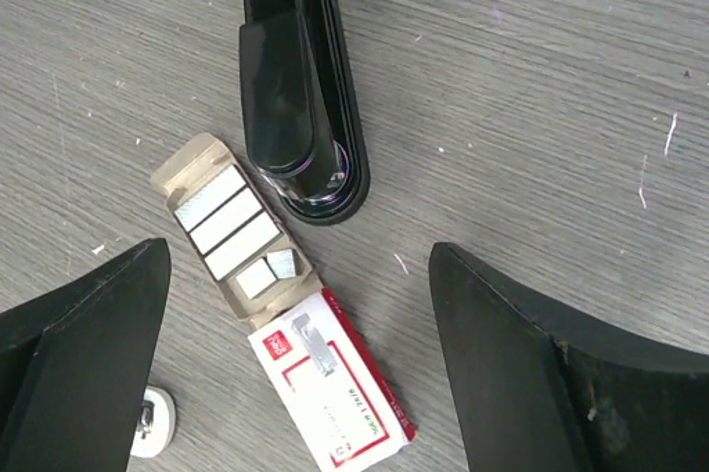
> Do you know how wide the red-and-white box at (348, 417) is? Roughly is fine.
~40mm
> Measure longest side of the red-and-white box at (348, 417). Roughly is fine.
~67mm
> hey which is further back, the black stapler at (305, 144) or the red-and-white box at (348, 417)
the red-and-white box
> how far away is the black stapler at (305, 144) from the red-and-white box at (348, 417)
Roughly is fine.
~111mm
